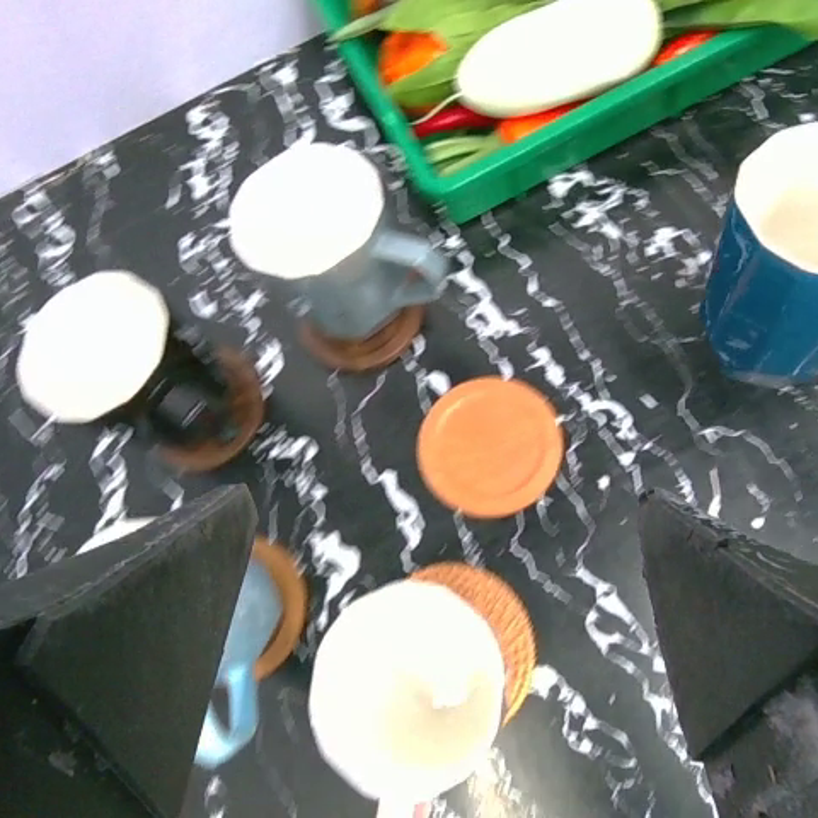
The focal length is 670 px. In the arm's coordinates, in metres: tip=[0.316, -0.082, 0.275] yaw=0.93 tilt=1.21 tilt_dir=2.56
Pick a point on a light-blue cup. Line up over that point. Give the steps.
Light-blue cup: at (259, 605)
Spot straight below the gripper: (518, 594)
Error right in the picture: about -0.139 m
Error up in the picture: about -0.010 m
Picture right, in the arm's axes = (cos(yaw), sin(yaw)) = (cos(0.93), sin(0.93)) = (0.598, 0.802)
Picture up, in the arm's axes = (-sin(yaw), cos(yaw)) = (-0.802, 0.598)
Move = error right * picture right + error up * picture up = -0.139 * (0.598, 0.802) + (-0.010) * (-0.802, 0.598) = (-0.075, -0.117) m
New position = tip + move = (0.316, -0.082) + (-0.075, -0.117) = (0.241, -0.199) m
Distance to move = sqrt((-0.075)^2 + (-0.117)^2) = 0.139 m
Lined up before moving (within 0.02 m)? 0.139 >= 0.02, so no
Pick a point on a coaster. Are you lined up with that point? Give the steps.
Coaster: at (478, 587)
Spot straight below the gripper: (518, 594)
Error right in the picture: about -0.024 m
Error up in the picture: about 0.003 m
Picture right, in the arm's axes = (cos(yaw), sin(yaw)) = (cos(0.93), sin(0.93)) = (0.598, 0.802)
Picture up, in the arm's axes = (-sin(yaw), cos(yaw)) = (-0.802, 0.598)
Move = error right * picture right + error up * picture up = -0.024 * (0.598, 0.802) + 0.003 * (-0.802, 0.598) = (-0.017, -0.017) m
New position = tip + move = (0.316, -0.082) + (-0.017, -0.017) = (0.299, -0.099) m
Distance to move = sqrt((-0.017)^2 + (-0.017)^2) = 0.024 m
Lined up (within 0.02 m)? 0.024 >= 0.02, so no
